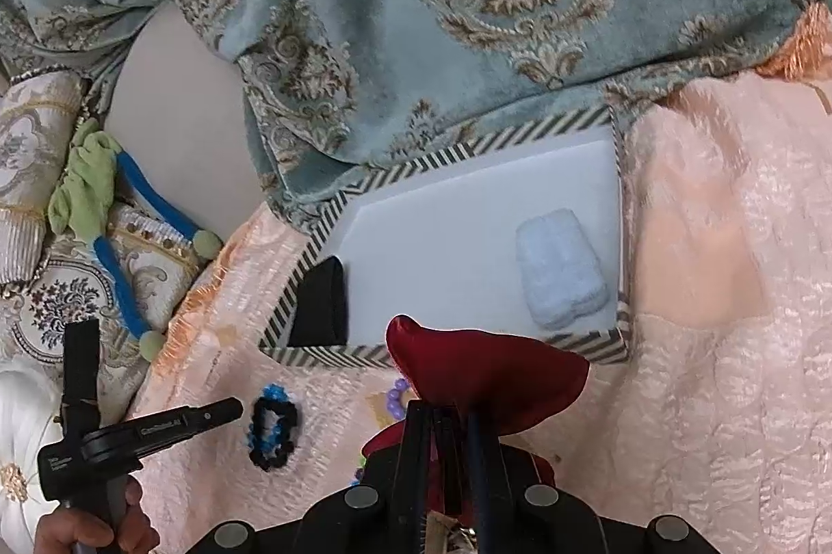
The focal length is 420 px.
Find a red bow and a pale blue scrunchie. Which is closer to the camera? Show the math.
Red bow: at (490, 377), depth ≈ 12.6 cm
Pale blue scrunchie: at (562, 278), depth ≈ 24.1 cm
Compare the depths: 12.6 < 24.1
Answer: red bow
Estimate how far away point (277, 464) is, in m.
0.32
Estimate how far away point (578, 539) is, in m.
0.06
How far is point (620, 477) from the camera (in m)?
0.18
